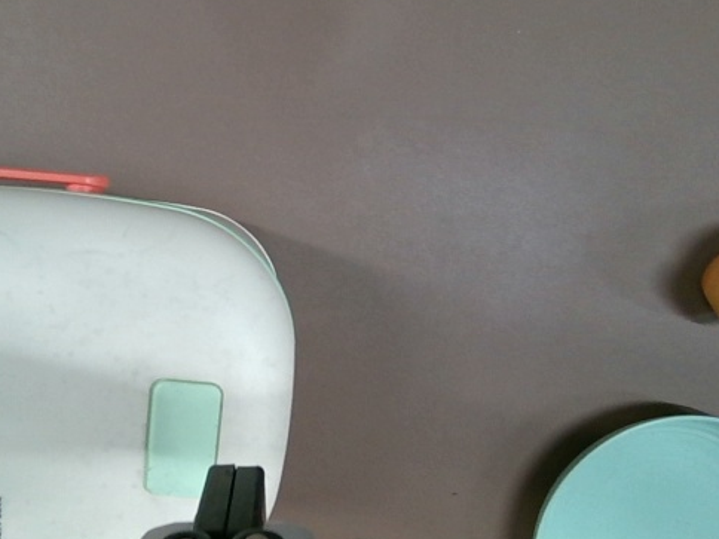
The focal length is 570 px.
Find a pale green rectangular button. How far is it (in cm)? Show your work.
Pixel: (186, 437)
Opposite edges: (146, 435), (218, 442)
Span in pixels = sqrt((218 - 146)**2 + (442 - 435)**2) = 72 px
Real span ~ 2.6 cm
Depth = focal length * real span / span in pixels = 570 * 2.6 / 72 = 20.6 cm
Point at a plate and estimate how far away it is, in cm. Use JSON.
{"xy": [654, 526], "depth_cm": 40.5}
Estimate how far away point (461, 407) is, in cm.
39.8
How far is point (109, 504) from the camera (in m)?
0.209
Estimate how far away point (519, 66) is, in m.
0.366
